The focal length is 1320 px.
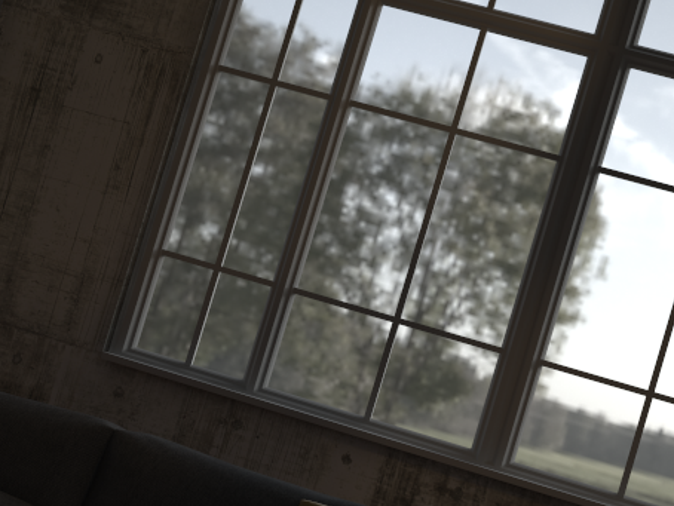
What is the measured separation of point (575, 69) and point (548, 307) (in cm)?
126

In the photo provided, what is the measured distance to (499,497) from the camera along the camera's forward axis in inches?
256

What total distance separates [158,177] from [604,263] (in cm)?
241

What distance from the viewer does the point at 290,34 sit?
7180mm

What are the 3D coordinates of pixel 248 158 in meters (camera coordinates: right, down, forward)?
(-0.46, -0.50, 7.13)

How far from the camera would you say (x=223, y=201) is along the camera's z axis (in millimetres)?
7134

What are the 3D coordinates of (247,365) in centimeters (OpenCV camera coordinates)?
(-47, 60, 697)

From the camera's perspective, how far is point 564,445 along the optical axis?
655 centimetres

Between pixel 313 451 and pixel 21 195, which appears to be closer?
pixel 313 451

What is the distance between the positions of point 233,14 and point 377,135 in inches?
41.1

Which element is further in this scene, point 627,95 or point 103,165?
point 103,165

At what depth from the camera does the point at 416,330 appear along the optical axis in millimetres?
6804

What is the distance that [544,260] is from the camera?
6.68 meters

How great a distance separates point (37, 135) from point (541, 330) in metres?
2.92

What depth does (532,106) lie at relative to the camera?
6844 millimetres

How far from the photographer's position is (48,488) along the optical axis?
4391 millimetres

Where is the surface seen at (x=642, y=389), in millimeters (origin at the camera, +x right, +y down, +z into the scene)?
(1535, 685, 6501)

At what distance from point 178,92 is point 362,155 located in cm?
105

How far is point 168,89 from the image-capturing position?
7.21 meters

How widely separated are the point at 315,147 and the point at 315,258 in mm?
592

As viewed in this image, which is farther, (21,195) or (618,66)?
(21,195)
